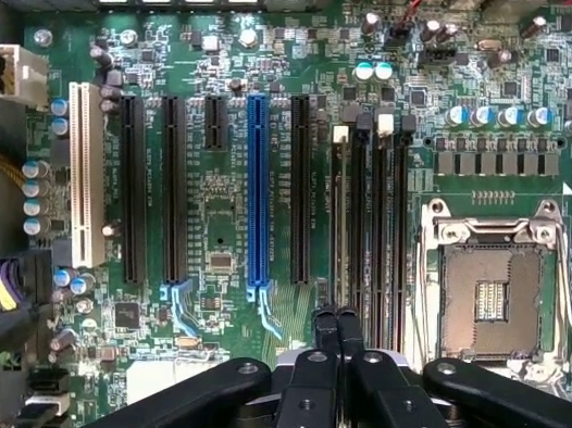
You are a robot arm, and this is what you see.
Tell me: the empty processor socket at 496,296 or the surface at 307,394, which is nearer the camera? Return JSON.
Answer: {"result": "surface at 307,394"}
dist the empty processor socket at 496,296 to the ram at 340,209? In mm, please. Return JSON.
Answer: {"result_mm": 89}
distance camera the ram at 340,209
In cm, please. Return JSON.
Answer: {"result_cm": 20.9}
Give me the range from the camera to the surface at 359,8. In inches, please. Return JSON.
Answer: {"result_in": 8.0}
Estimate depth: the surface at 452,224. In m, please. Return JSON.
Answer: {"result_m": 0.207}
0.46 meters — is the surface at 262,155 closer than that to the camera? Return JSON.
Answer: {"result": true}
